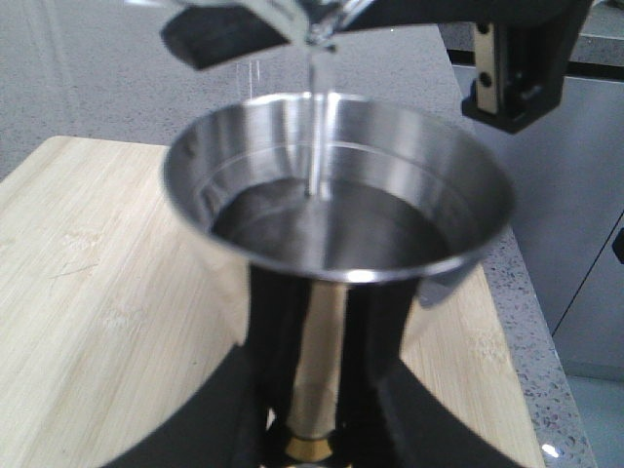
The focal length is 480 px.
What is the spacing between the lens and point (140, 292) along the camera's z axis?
0.738ft

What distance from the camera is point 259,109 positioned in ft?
0.28

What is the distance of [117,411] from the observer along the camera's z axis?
17.9 centimetres

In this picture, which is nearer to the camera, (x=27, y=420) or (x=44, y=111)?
(x=27, y=420)

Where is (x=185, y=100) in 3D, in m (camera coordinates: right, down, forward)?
(-0.113, -0.101, 0.430)

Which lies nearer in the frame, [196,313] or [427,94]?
[196,313]

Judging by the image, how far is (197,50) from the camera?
0.08 m

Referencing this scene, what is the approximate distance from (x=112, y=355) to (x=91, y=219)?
9.4cm

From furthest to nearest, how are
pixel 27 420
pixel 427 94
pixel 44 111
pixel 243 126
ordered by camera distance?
pixel 427 94 > pixel 44 111 > pixel 27 420 > pixel 243 126

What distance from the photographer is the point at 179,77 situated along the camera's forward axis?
470mm

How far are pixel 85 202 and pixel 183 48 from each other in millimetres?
224

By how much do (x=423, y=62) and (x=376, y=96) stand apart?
0.12 metres

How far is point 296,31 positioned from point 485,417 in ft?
0.56

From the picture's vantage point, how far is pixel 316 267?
8.5 centimetres

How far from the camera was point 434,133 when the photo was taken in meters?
0.08

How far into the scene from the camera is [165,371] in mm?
193

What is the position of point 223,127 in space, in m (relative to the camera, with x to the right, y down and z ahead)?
(-0.015, -0.015, 0.080)

